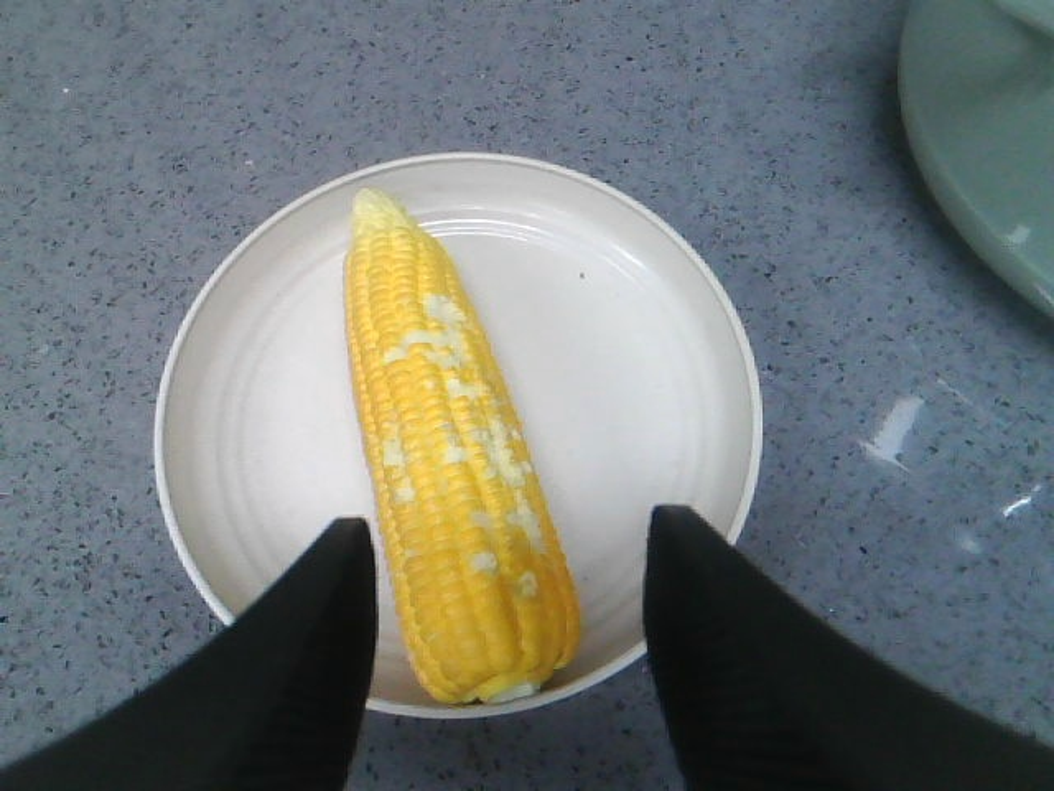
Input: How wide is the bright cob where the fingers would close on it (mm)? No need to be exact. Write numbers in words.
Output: Forty-four millimetres
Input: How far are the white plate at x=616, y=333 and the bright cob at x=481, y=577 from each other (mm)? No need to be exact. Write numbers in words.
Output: One hundred fifteen millimetres
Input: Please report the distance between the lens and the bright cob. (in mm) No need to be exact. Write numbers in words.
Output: Two hundred four millimetres
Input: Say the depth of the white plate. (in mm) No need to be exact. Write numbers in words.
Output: Two hundred eighty-seven millimetres
